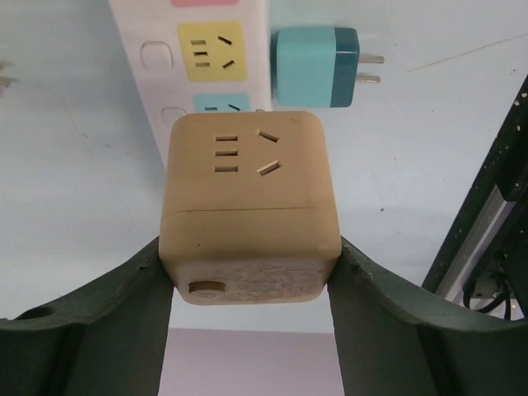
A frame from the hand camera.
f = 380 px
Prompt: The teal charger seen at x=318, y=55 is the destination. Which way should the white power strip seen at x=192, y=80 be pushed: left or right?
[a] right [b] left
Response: [a]

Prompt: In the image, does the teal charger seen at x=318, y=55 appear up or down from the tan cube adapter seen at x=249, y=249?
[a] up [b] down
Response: [a]

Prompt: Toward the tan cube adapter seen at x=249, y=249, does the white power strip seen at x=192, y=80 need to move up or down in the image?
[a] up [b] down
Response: [b]

